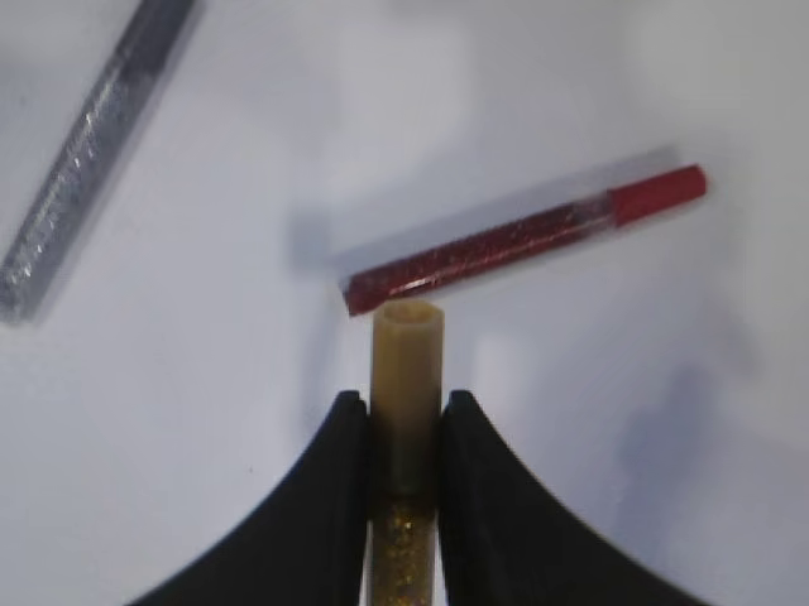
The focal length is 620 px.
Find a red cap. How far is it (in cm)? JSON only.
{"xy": [638, 201], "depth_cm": 21.4}
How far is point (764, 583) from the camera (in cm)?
22.7
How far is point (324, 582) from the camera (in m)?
0.06
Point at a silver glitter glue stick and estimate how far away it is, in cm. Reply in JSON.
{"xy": [116, 100], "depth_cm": 21.2}
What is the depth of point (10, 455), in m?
0.23
